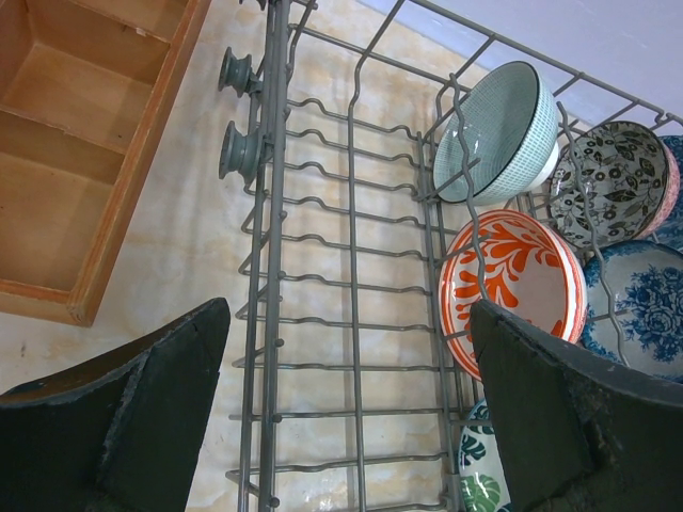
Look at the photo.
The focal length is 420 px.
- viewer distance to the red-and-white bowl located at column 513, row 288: 306 mm.
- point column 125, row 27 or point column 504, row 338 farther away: Point column 125, row 27.
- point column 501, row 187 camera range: 286 mm.
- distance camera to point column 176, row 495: 107 mm.
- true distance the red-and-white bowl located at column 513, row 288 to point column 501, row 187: 76 mm.
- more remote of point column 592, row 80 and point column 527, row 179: Point column 592, row 80.
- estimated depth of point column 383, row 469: 267 mm.
